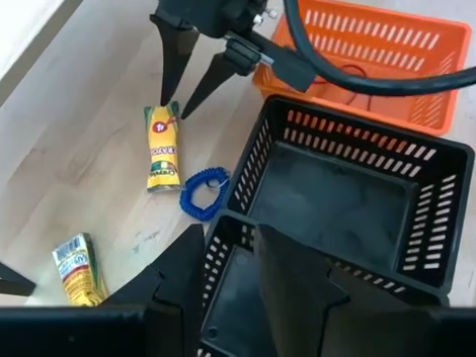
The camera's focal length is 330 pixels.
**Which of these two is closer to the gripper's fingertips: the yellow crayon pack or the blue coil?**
The blue coil.

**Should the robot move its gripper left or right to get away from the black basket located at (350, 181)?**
Left.

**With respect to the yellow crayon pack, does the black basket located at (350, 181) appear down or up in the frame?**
Down.

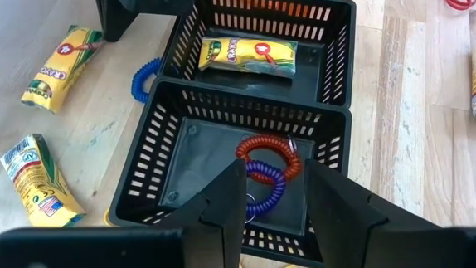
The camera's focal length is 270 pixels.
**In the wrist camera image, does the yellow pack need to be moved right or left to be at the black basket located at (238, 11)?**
Right.

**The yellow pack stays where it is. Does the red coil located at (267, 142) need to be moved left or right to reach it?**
Left.

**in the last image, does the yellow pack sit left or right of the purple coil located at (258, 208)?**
Left.

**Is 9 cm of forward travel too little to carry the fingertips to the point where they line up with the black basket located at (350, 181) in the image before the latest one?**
Yes.

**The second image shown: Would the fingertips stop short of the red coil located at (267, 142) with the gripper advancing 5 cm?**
Yes.

